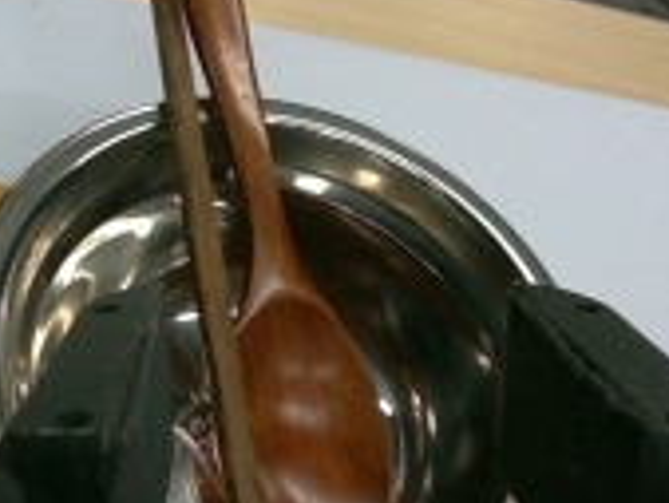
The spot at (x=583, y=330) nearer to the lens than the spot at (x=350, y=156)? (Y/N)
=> Y
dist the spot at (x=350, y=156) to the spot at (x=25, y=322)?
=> 9.0 centimetres
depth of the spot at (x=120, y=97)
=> 26.4 centimetres
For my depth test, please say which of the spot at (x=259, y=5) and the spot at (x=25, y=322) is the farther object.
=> The spot at (x=259, y=5)
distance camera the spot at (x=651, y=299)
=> 29.8 centimetres
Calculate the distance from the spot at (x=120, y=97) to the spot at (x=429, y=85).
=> 11.7 centimetres
